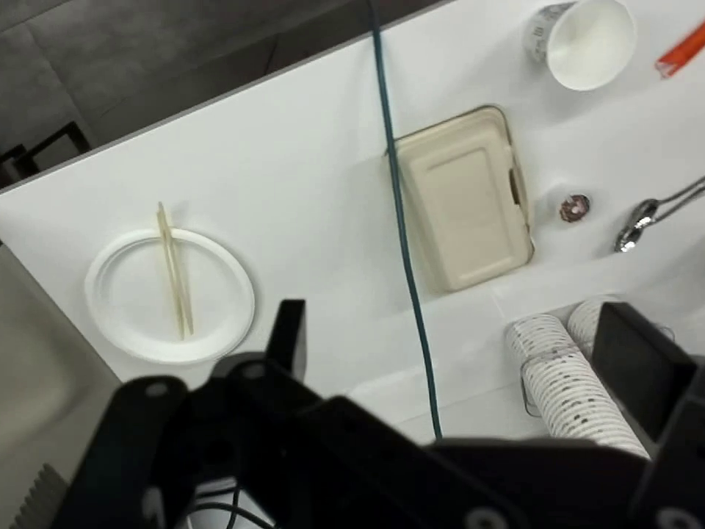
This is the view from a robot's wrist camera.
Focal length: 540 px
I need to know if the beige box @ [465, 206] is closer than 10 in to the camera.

no

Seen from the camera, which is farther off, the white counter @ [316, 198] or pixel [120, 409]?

the white counter @ [316, 198]

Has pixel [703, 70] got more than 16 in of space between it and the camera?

yes

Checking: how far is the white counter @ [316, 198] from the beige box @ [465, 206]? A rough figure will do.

approximately 8 in

